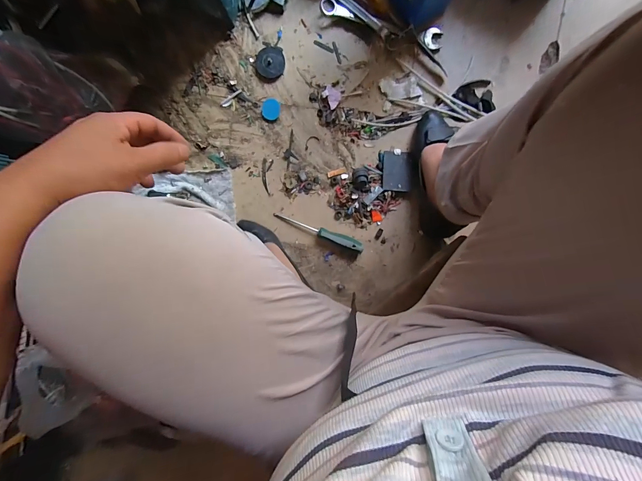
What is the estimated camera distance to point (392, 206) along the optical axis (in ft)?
2.025

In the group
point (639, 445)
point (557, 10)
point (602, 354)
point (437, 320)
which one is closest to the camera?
point (639, 445)

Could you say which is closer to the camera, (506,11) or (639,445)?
(639,445)

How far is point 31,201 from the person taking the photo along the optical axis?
0.650 feet

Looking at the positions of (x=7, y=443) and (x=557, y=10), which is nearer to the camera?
(x=7, y=443)

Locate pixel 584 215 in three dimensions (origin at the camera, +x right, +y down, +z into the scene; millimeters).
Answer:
(230, -22, 269)

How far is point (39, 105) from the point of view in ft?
1.655

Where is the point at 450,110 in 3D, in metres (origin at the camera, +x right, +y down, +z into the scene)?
(0.252, -0.253, 0.597)

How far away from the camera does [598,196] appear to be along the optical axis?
0.262 meters

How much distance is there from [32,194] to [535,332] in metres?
0.407

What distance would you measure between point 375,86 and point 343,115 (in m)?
0.081

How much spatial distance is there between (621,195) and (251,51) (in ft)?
2.052

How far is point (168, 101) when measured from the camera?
628 mm

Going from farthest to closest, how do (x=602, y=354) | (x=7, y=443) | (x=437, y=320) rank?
(x=7, y=443)
(x=437, y=320)
(x=602, y=354)

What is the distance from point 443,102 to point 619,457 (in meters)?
0.615

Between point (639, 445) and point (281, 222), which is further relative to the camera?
point (281, 222)

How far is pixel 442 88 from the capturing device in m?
0.597

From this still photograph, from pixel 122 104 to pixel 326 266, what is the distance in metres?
0.494

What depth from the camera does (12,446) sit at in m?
0.535

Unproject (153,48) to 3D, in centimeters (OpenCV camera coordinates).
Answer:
(-33.8, -38.6, 61.3)

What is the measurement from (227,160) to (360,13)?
37.6cm

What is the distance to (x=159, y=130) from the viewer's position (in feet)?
0.958

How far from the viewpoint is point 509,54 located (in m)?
0.590
